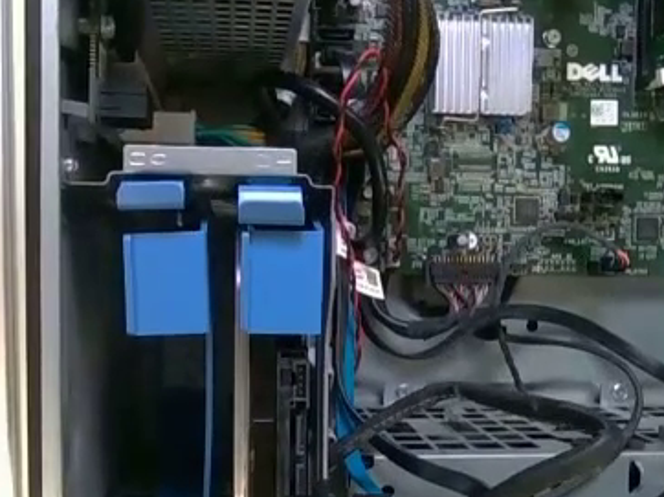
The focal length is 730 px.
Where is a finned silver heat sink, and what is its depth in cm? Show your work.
Pixel: (485, 65)
Opposite edges: (483, 15), (483, 114)
Apparent size = 114 - 15 = 99 px
Real size ≈ 4.3 cm
Depth = focal length * real size / apparent size = 730 * 4.3 / 99 = 31.7 cm
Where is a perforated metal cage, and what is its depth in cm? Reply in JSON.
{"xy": [498, 441], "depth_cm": 26.4}
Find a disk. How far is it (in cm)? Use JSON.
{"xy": [281, 277], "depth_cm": 18.3}
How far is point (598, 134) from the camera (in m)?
0.33
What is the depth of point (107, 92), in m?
0.20
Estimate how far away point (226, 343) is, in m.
0.21
